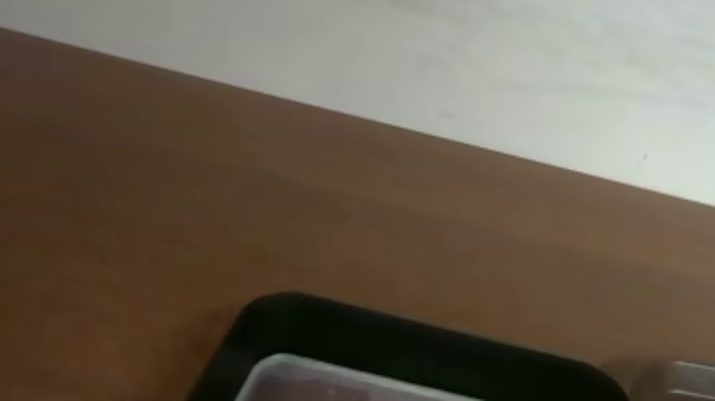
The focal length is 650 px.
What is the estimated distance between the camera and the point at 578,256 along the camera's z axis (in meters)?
0.47

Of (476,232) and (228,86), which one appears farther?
(228,86)

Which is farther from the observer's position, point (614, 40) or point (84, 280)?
point (614, 40)

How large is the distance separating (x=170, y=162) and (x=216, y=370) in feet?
0.83

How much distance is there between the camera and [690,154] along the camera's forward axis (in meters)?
0.58

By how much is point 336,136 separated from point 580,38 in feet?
0.78

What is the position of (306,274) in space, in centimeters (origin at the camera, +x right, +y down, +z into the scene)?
(-3.0, 4.6, 41.6)

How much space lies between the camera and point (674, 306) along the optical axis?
1.404 ft

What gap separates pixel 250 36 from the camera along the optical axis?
25.38 inches

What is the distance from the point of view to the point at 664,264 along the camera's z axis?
0.47 meters

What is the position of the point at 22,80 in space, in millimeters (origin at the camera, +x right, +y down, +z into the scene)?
(-285, -103, 611)

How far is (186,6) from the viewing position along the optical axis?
649 mm

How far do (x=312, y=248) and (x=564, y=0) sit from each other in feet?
1.03

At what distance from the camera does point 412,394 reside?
32.6 cm

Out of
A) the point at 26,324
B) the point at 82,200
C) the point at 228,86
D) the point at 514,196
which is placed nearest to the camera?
the point at 26,324

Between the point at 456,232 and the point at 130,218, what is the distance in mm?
222

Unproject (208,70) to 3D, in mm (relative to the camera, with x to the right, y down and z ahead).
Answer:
(-144, -128, 674)

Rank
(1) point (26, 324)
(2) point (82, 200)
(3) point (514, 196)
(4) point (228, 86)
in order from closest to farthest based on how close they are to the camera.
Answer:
(1) point (26, 324), (2) point (82, 200), (3) point (514, 196), (4) point (228, 86)

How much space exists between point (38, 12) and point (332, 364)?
53.6cm

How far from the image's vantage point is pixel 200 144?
0.55 metres

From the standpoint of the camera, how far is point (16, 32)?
70.9cm

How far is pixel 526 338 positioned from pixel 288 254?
0.529 feet

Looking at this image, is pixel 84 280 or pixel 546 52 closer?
pixel 84 280
